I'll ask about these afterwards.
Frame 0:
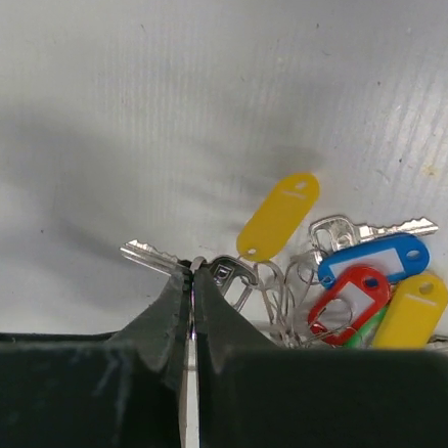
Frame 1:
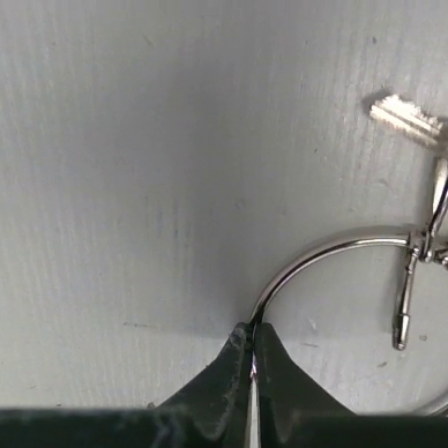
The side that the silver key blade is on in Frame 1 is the right.
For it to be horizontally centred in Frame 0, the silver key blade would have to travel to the right.
